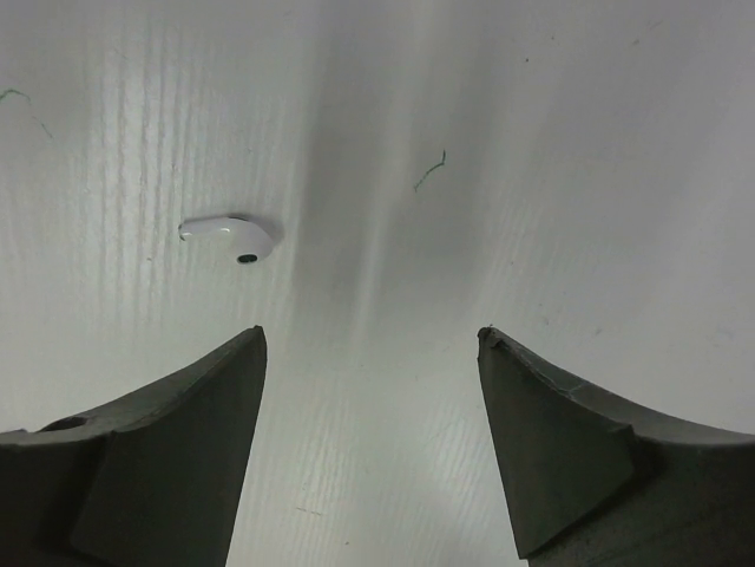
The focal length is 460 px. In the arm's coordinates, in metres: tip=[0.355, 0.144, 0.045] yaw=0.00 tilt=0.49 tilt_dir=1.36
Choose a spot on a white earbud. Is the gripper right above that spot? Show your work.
White earbud: at (253, 245)
Spot straight below the gripper: (362, 291)
Offset right in the picture: about -0.040 m
Offset up in the picture: about 0.022 m
Picture right, in the arm's axes = (cos(yaw), sin(yaw)) = (cos(0.00), sin(0.00)) = (1.000, 0.000)
Picture up, in the arm's axes = (-sin(yaw), cos(yaw)) = (0.000, 1.000)
Move = offset right * picture right + offset up * picture up = -0.040 * (1.000, 0.000) + 0.022 * (0.000, 1.000) = (-0.040, 0.022) m
New position = tip + move = (0.355, 0.144) + (-0.040, 0.022) = (0.315, 0.166) m
Length of the move = sqrt((-0.040)^2 + 0.022^2) = 0.046 m
Lined up (within 0.02 m)? 0.046 >= 0.02, so no
